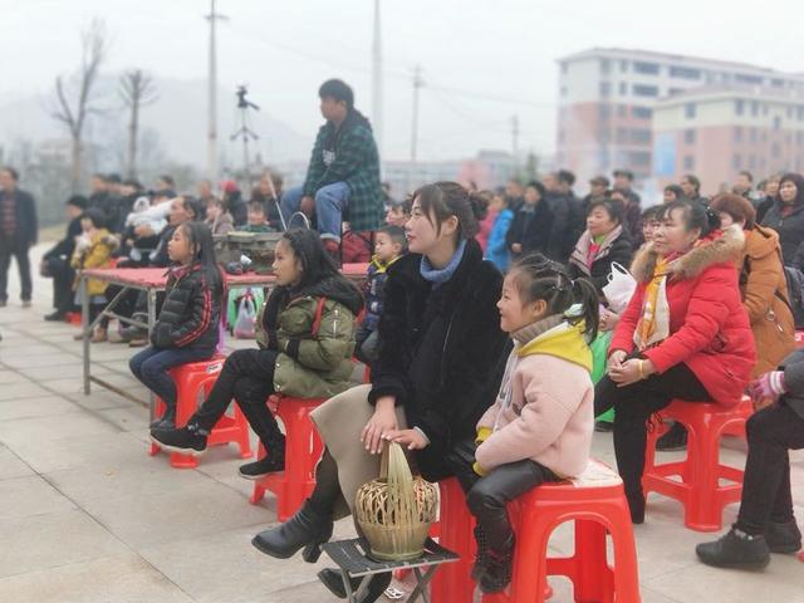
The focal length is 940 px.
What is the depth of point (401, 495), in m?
2.955
